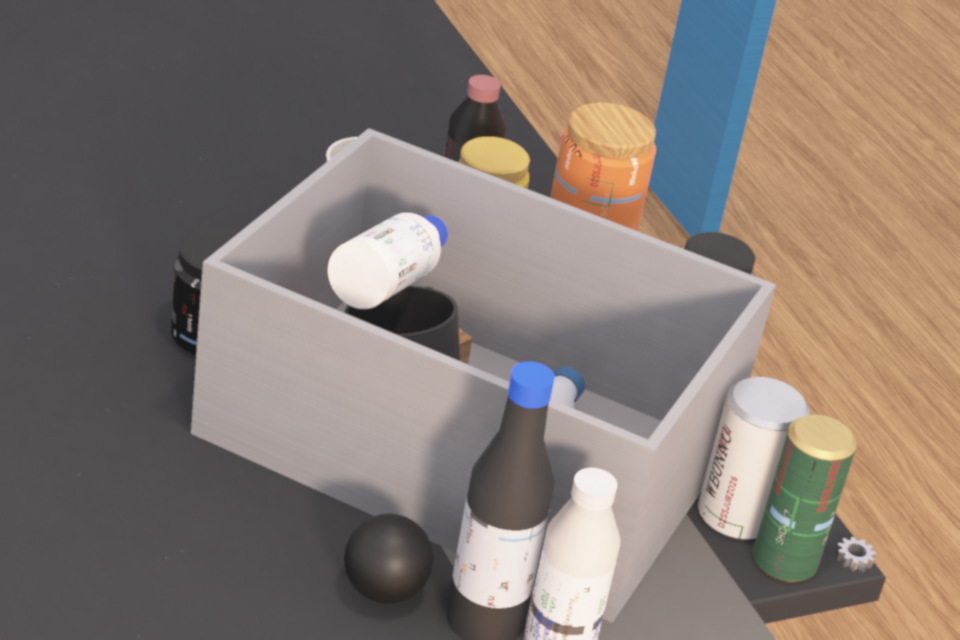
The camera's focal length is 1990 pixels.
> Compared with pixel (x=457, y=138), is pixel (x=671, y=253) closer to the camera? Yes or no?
yes
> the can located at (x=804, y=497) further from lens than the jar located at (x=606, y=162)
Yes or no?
no
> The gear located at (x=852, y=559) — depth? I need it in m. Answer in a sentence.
It's about 1.60 meters away.
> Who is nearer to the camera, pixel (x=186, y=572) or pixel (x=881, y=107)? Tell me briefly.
Closer: pixel (x=186, y=572)
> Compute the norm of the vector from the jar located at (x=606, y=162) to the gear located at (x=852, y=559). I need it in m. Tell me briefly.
roughly 0.44 meters
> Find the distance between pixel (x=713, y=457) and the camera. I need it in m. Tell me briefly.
About 1.59 meters from the camera.
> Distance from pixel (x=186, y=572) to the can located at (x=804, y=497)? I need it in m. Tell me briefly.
Estimated: 0.47 meters.
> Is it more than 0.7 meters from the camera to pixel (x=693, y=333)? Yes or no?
yes
